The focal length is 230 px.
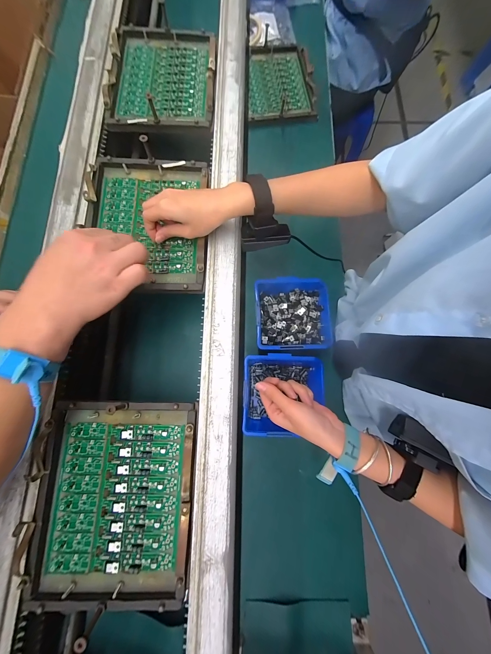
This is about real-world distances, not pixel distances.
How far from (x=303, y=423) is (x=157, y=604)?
258 mm

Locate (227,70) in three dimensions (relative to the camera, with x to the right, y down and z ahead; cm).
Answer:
(-3.2, -45.9, 40.8)

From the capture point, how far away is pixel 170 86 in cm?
40.7

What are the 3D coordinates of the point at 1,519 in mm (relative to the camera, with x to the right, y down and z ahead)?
(-278, 219, 259)

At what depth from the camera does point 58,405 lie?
0.953 feet

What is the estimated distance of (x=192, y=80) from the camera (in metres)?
0.41

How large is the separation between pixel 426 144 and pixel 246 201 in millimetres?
194

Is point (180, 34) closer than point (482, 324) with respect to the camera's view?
No

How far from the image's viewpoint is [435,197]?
23.2cm

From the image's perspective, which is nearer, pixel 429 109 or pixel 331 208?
pixel 331 208

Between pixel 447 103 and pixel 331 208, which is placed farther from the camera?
pixel 447 103

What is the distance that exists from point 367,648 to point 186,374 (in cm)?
48.6

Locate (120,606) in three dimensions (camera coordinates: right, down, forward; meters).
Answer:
(-0.139, 0.311, 0.253)

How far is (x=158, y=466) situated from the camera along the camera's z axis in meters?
0.29

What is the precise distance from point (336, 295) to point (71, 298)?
42.3 cm

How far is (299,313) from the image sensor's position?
16.56 inches

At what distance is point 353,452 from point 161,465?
0.774 feet

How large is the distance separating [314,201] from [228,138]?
203mm

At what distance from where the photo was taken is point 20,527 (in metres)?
0.25

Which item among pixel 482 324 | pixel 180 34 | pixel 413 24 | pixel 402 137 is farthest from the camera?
pixel 402 137

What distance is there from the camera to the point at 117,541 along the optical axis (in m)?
0.27

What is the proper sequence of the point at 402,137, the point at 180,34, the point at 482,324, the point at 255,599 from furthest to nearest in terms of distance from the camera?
the point at 402,137 → the point at 180,34 → the point at 255,599 → the point at 482,324

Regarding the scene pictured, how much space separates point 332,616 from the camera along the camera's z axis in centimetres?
34.7
